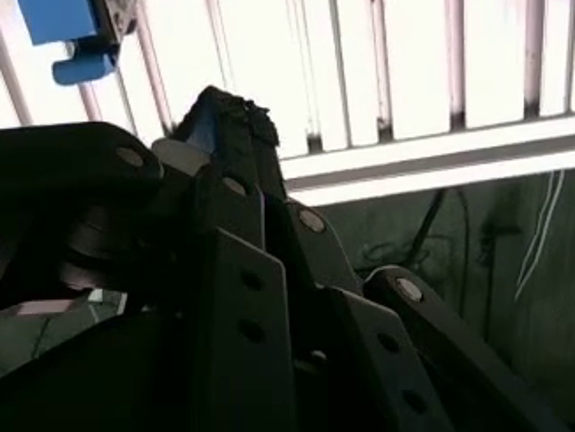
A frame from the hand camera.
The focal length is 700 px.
Query: Is the distance from the camera to the surface at (221, 413) greater than the distance to the surface at (554, 327)?
Options: Yes | No
Result: No
Query: Say how far the surface at (246, 409) is from the surface at (554, 327).
Options: 1012 mm | 1732 mm | 346 mm | 592 mm
Result: 1732 mm
Query: Is the surface at (80, 7) more in the foreground than the surface at (480, 425)?
Options: Yes | No
Result: No
Query: Can you tell if the surface at (450, 277) is more than 800 mm away from the camera?
Options: No | Yes
Result: Yes
Query: Tell me: the surface at (147, 2) or the surface at (246, 409), which is nearer the camera?
Options: the surface at (147, 2) | the surface at (246, 409)
Result: the surface at (246, 409)
Query: Estimate, in the real 3D scene, the distance from the surface at (450, 277) to the surface at (80, 7).
Options: 762 mm | 399 mm | 1457 mm | 209 mm
Result: 1457 mm
